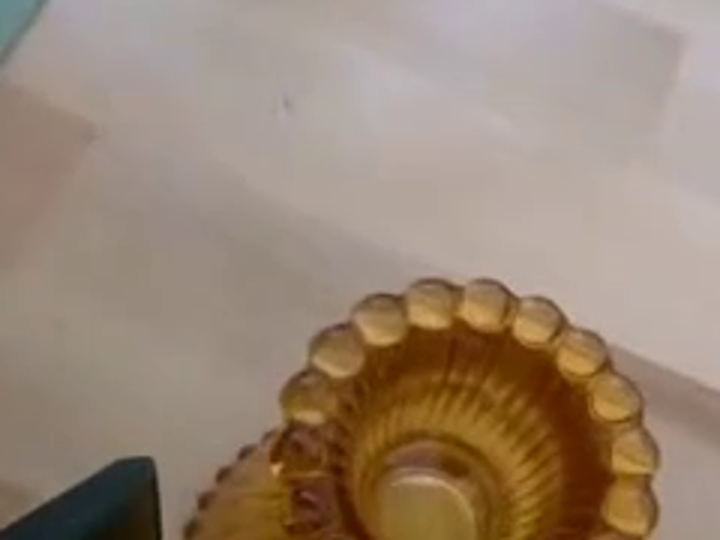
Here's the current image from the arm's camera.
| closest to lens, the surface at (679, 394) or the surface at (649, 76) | The surface at (679, 394) |
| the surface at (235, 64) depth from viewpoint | 22.3 centimetres |
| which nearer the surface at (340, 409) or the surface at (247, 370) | The surface at (340, 409) |
